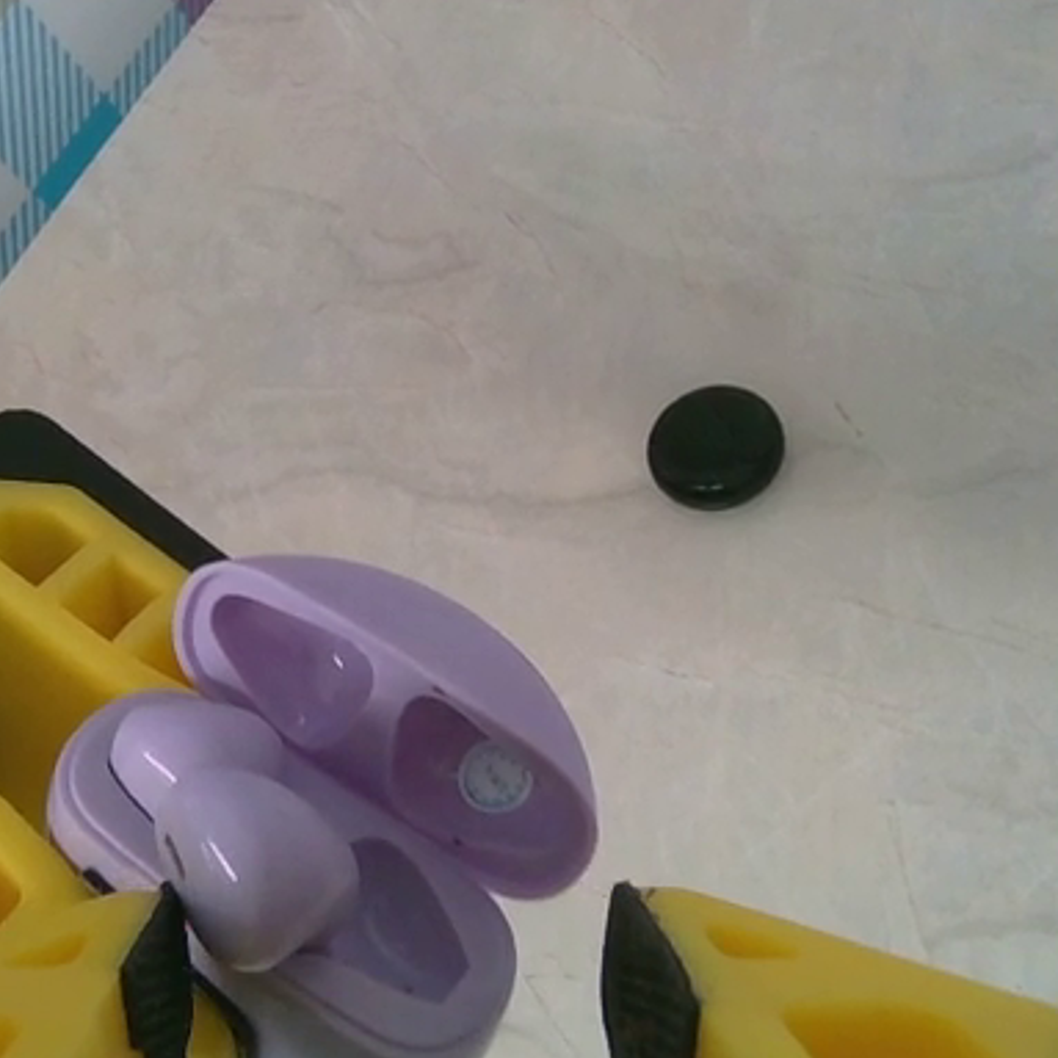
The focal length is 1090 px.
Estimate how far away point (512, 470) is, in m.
0.452
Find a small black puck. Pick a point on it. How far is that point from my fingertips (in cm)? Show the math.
Where the fingertips would meet: pixel (396, 946), depth ≈ 9.3 cm
Small black puck: pixel (719, 446), depth ≈ 39.5 cm
Ahead = object depth - fingertip depth = 39.5 - 9.3 = 30.2 cm
Right of the fingertips ≈ 12.2 cm
Down from the fingertips ≈ -6.8 cm
Straight-line distance = √(ahead² + right² + down²) = √(30.2² + 12.2² + (-6.8)²) = 33.3 cm
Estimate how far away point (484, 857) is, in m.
0.107
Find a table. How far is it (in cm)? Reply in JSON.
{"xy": [946, 178], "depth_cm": 42.1}
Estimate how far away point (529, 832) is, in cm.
10.3
